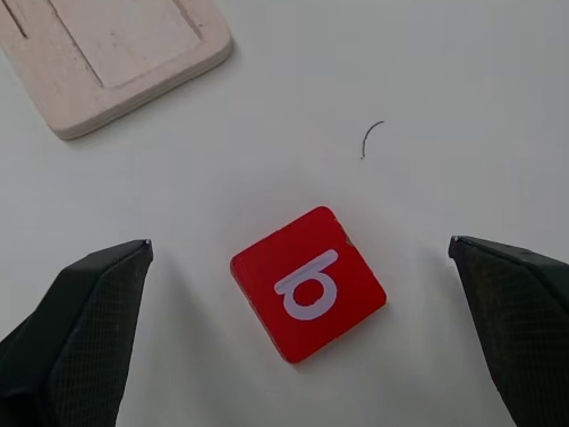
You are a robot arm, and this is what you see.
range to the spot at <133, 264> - 8.8 cm
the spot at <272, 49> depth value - 14.6 cm
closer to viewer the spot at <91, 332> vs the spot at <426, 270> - The spot at <91, 332>
